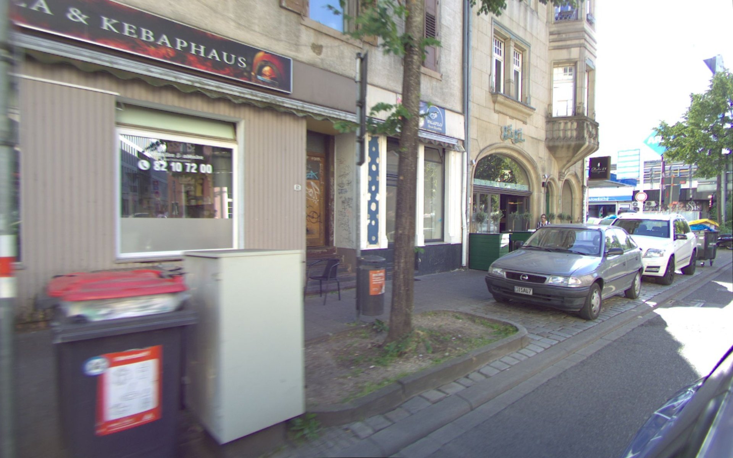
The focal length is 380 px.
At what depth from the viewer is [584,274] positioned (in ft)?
18.0

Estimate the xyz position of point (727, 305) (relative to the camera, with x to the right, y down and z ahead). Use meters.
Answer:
(6.68, 1.42, 6.92)

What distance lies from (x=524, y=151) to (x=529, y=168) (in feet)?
3.24

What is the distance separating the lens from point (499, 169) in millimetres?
17567

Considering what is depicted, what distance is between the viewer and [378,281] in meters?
8.28

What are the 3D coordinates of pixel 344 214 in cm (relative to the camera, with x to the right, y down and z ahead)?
(-39, -22, 866)

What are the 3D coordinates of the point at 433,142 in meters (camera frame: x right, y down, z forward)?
(1.84, -2.02, 9.73)

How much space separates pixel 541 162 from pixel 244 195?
11777 millimetres

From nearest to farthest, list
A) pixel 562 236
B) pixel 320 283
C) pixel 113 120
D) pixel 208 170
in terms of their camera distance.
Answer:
pixel 113 120 < pixel 208 170 < pixel 320 283 < pixel 562 236

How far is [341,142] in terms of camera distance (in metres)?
8.67

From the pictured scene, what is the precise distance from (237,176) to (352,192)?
2.64 meters

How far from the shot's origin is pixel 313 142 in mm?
8710

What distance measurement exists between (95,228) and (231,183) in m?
2.18

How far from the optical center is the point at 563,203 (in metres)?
17.7

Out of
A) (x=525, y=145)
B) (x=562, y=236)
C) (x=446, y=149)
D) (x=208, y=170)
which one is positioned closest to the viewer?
(x=208, y=170)

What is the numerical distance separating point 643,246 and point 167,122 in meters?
9.13

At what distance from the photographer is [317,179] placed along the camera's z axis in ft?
29.0

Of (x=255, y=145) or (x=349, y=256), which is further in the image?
(x=349, y=256)

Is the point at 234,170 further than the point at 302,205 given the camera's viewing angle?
No

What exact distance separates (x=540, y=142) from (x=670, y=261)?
6385 mm

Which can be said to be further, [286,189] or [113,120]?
[286,189]

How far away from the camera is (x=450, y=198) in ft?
34.4

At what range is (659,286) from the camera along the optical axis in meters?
8.52
